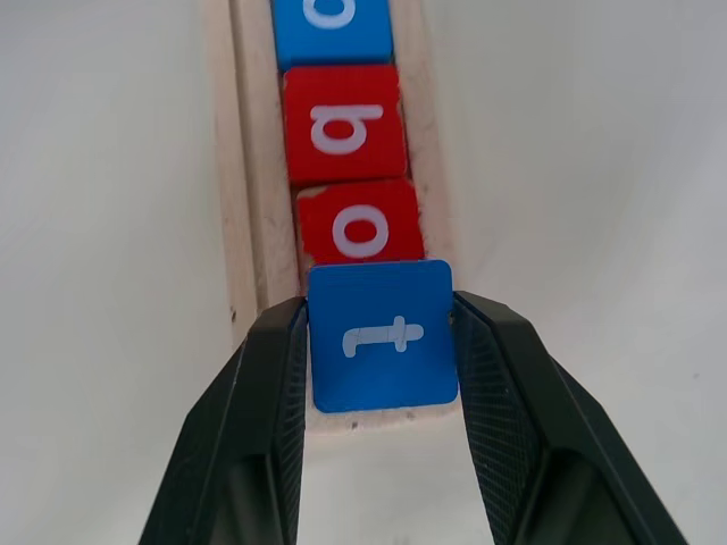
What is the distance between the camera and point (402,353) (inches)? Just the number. 3.8
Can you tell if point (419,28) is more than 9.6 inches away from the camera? nope
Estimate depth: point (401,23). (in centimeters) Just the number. 11.7
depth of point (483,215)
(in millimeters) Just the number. 121
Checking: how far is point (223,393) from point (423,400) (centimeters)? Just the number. 4.6
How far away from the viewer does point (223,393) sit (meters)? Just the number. 0.066
